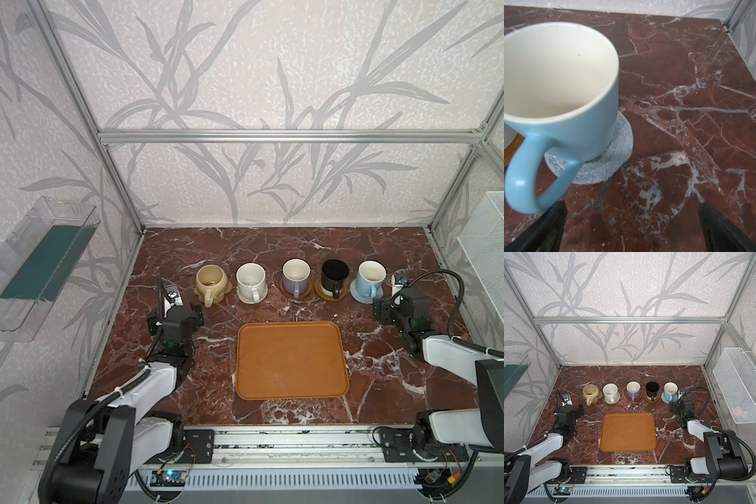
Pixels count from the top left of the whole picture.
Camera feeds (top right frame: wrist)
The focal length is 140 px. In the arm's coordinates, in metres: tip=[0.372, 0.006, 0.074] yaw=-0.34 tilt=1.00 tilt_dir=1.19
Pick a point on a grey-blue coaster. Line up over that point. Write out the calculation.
Grey-blue coaster: at (608, 161)
Going straight down, the gripper lands at: (625, 211)
Gap right in the picture ≈ -0.020 m
Gap up in the picture ≈ 0.048 m
Picture right, in the arm's axes = (cos(yaw), sin(yaw)) = (cos(-0.34), sin(-0.34)) = (0.943, -0.333)
Picture up, in the arm's axes = (-sin(yaw), cos(yaw)) = (0.333, 0.943)
Move = gap right × picture right + gap up × picture up = -0.020 × (0.943, -0.333) + 0.048 × (0.333, 0.943) = (-0.003, 0.052) m
New position = tip + move = (0.372, 0.006) + (-0.003, 0.052) = (0.369, 0.058) m
Length of the move = √((-0.003)² + 0.052²) = 0.052 m
Lined up before the move (within 0.02 m)? 0.052 ≥ 0.02, so no
